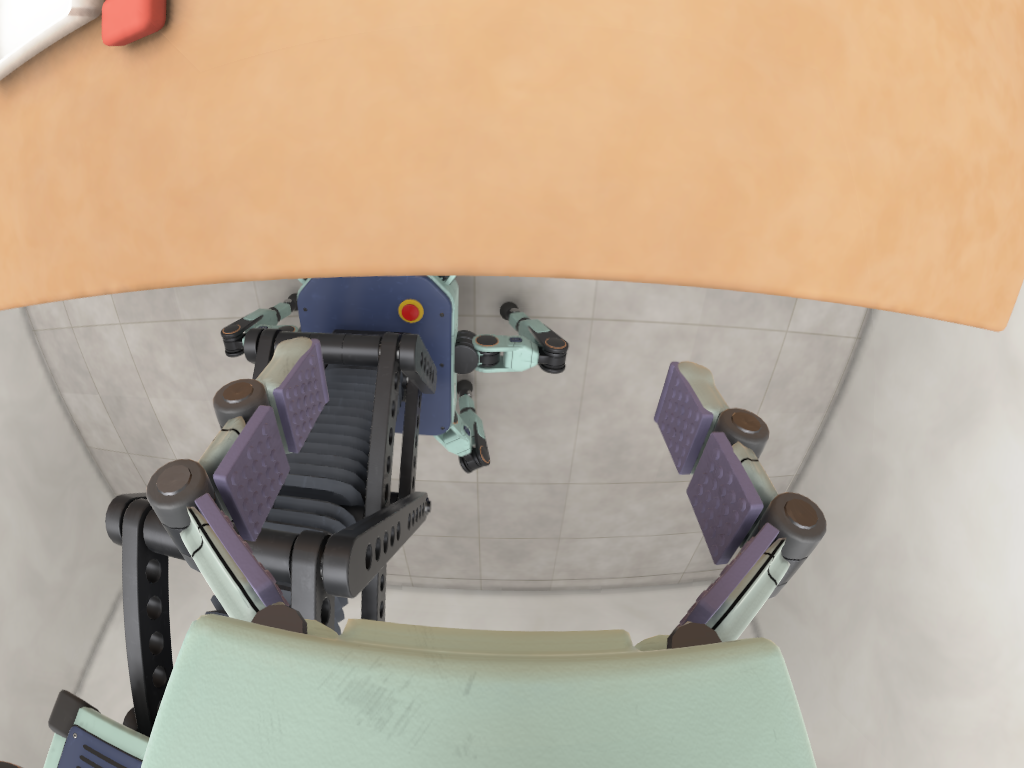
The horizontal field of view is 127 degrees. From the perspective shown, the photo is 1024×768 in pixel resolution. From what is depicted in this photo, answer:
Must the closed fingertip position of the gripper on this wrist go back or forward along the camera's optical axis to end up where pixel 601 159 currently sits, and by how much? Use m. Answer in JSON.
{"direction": "forward", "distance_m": 0.091}

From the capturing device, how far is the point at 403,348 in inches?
23.41

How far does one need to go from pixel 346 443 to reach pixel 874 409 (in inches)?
56.85

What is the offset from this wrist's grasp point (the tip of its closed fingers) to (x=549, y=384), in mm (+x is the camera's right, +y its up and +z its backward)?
(109, -3, -1137)

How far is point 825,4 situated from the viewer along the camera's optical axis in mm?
163

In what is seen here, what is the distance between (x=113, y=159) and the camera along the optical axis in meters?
0.207

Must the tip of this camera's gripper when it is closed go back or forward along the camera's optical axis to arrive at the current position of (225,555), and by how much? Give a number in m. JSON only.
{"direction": "back", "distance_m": 0.074}

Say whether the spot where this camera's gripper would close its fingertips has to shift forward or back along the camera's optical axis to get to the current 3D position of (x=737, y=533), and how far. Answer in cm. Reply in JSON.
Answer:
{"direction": "back", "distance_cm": 4.9}

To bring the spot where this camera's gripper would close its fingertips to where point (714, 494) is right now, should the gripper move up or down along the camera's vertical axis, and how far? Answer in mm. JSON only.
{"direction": "down", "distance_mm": 29}

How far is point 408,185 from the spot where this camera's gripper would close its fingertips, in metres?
0.156

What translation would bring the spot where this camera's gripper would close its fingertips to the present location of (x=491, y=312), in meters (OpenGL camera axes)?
(-0.046, 0.179, -1.014)

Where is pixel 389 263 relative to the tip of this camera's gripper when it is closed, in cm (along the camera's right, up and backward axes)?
(-6.8, 7.1, -12.4)

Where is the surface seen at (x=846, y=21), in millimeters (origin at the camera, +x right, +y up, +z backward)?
(206, 223, -166)

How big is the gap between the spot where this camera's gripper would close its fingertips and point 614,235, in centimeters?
15.8

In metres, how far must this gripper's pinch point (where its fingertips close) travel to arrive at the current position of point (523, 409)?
1.187

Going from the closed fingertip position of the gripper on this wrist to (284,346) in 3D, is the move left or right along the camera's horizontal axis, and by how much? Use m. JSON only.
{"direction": "left", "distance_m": 0.061}

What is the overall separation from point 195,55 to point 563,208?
0.249 metres

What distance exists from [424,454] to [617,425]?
1.978ft

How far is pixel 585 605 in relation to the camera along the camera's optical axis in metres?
1.816

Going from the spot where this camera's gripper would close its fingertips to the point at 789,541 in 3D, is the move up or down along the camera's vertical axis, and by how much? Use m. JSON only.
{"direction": "down", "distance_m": 0.034}
